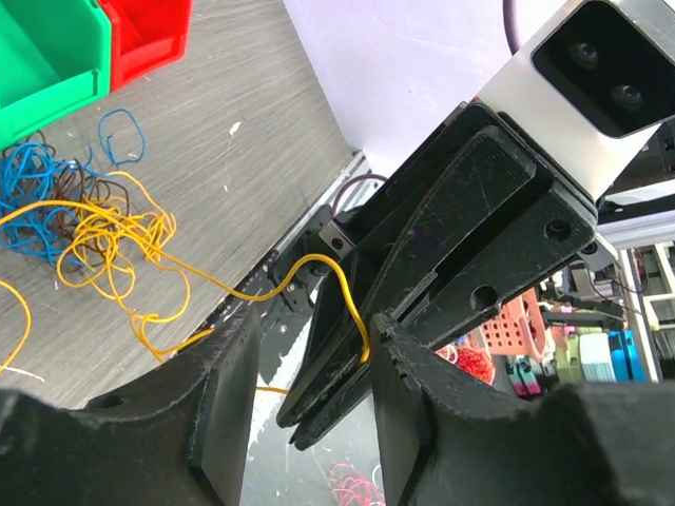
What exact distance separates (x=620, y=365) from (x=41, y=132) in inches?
191.89

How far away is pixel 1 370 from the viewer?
0.30 meters

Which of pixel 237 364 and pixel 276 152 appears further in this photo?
pixel 276 152

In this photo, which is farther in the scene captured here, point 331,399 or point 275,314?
point 275,314

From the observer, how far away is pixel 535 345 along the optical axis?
1116 mm

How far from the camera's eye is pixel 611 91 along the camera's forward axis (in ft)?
0.47

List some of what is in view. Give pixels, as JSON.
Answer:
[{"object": "brown strand", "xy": [99, 194]}, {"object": "yellow cable", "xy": [347, 300]}]

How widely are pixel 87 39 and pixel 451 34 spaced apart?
21.84 inches

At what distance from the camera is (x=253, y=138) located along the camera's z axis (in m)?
0.60

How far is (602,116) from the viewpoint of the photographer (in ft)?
0.50

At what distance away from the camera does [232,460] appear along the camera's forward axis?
99 mm

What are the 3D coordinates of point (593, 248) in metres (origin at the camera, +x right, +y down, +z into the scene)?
(0.092, -0.002, 0.166)

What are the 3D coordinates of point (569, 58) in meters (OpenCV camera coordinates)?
(0.072, -0.061, 0.144)

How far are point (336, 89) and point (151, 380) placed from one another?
80.4 cm

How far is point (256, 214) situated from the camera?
57.7 cm

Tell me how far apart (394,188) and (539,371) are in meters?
4.93

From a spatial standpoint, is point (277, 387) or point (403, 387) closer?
point (403, 387)

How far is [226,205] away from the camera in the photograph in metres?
0.53
